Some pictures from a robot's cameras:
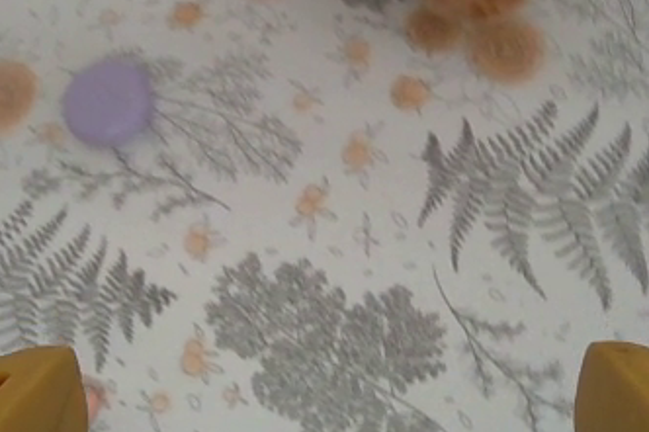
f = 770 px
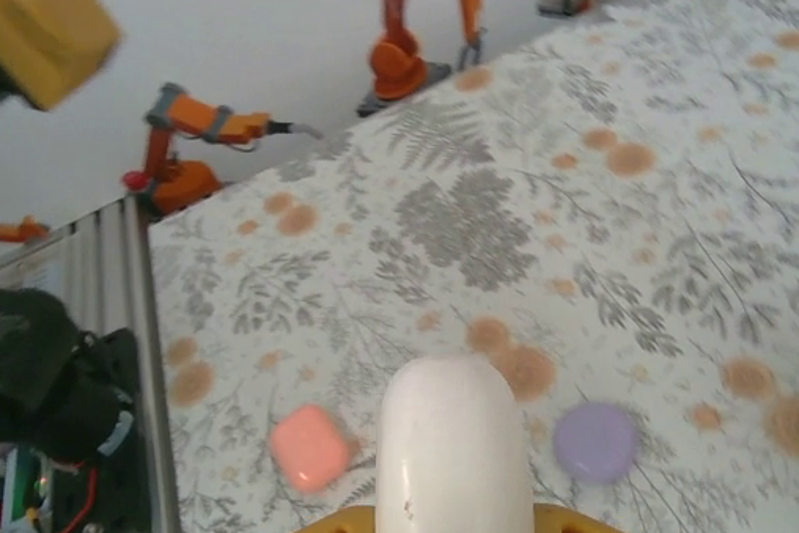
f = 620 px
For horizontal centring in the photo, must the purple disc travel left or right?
left
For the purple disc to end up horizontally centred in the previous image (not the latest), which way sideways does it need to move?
right
